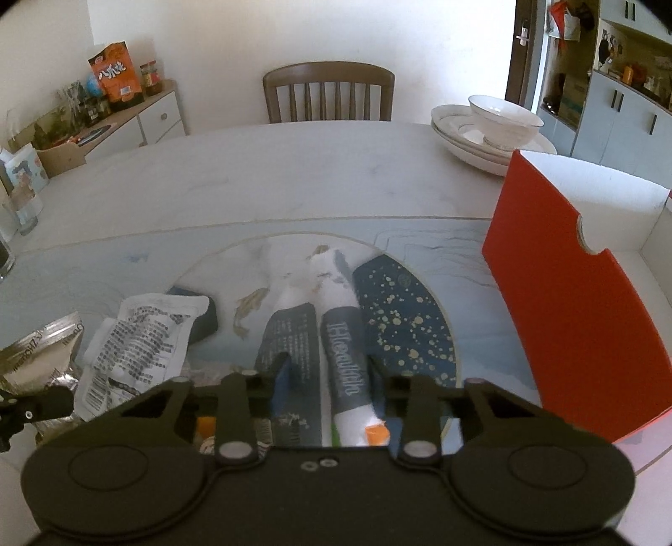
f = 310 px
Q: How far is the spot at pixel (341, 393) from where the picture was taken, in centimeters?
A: 11.9 cm
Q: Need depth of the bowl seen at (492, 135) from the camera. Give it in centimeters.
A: 34.6 cm
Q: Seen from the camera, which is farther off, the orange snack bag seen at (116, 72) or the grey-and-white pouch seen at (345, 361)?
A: the orange snack bag
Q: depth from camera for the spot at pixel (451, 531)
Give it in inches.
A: 1.4 in
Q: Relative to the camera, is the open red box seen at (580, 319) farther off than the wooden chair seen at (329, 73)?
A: nope
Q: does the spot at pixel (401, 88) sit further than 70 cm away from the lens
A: yep
